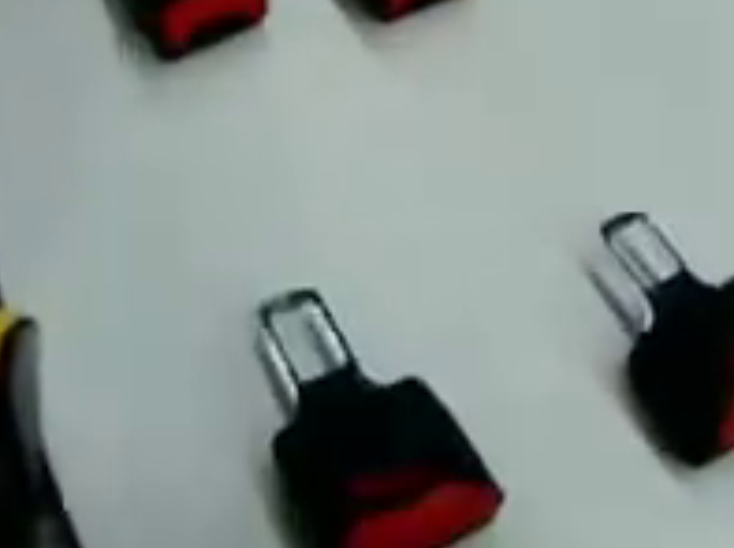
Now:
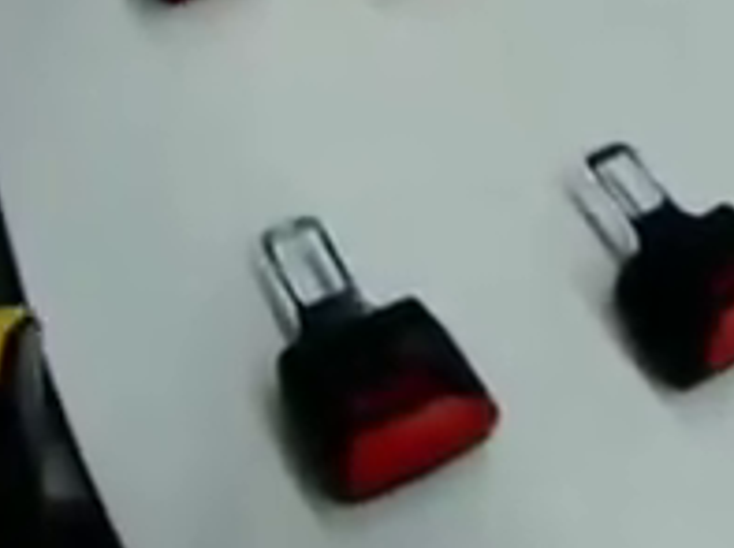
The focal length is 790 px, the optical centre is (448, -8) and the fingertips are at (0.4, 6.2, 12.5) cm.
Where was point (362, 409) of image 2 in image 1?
[361, 492]
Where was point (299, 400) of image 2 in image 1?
[297, 483]
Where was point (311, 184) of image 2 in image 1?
[314, 251]
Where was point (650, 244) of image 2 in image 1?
[664, 317]
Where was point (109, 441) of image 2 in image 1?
[106, 516]
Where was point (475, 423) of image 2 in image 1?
[478, 507]
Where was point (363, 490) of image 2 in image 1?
out of view
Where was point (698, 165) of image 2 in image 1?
[718, 231]
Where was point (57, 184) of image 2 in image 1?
[54, 249]
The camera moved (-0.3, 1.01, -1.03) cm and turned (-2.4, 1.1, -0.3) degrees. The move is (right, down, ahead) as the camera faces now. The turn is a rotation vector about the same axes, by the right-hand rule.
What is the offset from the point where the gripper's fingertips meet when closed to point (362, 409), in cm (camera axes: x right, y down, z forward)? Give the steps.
Same point in image 1: (361, 492)
Lens distortion: too large to triangulate
Depth by eye ~ 18.0 cm
Right of the camera ~ -2.2 cm
Down from the camera ~ 10.6 cm
From the fingertips = (right, down, depth) - fingertips = (-2.2, 10.6, 18.0) - (0.4, 6.2, 12.5) = (-2.6, 4.4, 5.5) cm
Between the fingers? no
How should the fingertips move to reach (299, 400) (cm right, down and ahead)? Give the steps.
Same point in image 1: (297, 483)
Lens distortion: too large to triangulate
Depth by eye ~ 18.8 cm
Right of the camera ~ -4.0 cm
Down from the camera ~ 10.9 cm
From the fingertips = (right, down, depth) - fingertips = (-4.0, 10.9, 18.8) - (0.4, 6.2, 12.5) = (-4.4, 4.7, 6.3) cm
Between the fingers? no
